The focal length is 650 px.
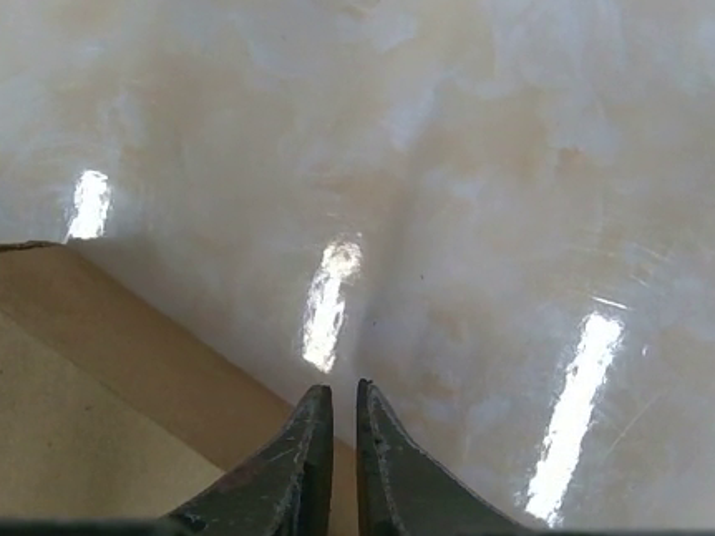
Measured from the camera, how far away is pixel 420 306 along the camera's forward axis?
0.179 metres

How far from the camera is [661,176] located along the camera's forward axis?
169mm

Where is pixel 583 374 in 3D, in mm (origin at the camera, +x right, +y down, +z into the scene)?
(62, 29, 175)

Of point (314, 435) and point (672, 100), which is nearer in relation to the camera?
point (314, 435)

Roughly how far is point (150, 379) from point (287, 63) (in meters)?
0.090

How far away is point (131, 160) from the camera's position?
185 millimetres

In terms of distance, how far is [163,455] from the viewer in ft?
0.448

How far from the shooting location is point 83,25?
18.3 centimetres

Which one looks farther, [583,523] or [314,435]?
[583,523]

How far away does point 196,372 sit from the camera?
16.7 centimetres

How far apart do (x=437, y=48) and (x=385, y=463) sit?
0.118 m

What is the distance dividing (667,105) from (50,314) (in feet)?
0.525

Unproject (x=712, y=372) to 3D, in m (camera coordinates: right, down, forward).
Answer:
(0.095, 0.028, 0.171)

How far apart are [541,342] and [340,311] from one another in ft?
0.183

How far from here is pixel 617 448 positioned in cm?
17.6

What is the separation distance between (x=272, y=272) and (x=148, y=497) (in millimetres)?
69

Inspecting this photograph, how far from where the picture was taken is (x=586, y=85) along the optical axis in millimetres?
170

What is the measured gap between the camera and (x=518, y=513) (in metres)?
0.180

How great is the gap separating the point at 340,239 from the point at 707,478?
0.120 m

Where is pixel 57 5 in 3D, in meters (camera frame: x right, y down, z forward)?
(-0.083, -0.072, 0.184)

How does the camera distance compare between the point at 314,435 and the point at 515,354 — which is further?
the point at 515,354
